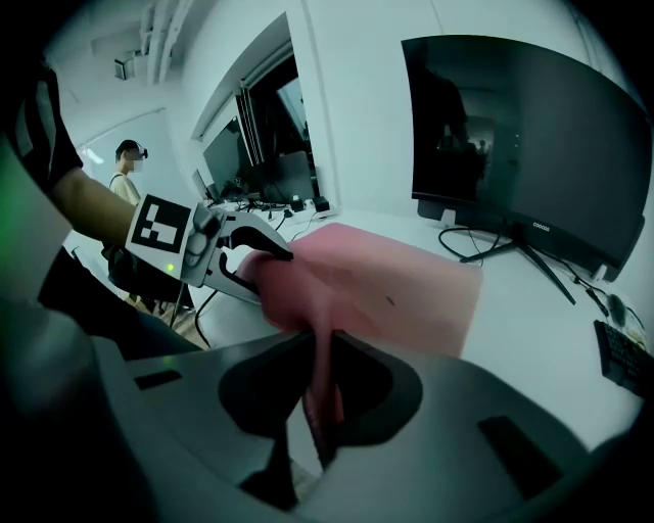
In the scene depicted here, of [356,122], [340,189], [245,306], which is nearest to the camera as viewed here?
[245,306]

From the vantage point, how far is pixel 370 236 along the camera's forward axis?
0.403 metres

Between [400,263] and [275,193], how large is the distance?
784mm

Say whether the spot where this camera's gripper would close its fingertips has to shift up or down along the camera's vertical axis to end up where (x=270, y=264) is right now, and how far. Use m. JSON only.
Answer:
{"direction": "up", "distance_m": 0.042}

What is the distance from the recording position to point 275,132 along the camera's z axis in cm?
113.1

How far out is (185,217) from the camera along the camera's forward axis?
4.99 inches

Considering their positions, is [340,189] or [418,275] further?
[340,189]

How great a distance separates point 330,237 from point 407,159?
0.384 m

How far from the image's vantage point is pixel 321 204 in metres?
0.522

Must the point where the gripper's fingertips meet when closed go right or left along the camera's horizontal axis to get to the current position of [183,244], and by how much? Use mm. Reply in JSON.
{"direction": "left", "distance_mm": 143}

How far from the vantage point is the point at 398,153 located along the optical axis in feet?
1.476

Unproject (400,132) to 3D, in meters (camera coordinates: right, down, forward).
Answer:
(0.245, -0.415, 0.404)

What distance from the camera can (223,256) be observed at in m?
0.178

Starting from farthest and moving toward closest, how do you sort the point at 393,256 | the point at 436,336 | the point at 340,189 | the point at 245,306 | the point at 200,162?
1. the point at 200,162
2. the point at 340,189
3. the point at 393,256
4. the point at 245,306
5. the point at 436,336

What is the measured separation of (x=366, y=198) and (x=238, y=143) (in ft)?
2.026

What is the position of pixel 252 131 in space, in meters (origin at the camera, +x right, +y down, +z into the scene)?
(-0.624, -1.057, 1.016)

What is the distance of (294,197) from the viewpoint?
0.753 metres

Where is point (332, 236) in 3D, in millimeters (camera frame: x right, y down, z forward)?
(16, -56, 429)

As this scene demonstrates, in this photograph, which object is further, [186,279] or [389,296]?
[389,296]

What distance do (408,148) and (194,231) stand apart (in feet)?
1.986

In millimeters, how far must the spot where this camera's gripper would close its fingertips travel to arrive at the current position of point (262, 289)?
101

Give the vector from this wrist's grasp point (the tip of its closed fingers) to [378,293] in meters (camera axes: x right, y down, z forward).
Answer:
(0.097, 0.012, 0.151)

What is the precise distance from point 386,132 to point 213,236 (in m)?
0.597

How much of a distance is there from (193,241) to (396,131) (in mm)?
621

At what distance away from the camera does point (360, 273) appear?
0.290 m

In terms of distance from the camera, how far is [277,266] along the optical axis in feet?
0.662

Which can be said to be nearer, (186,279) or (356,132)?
(186,279)
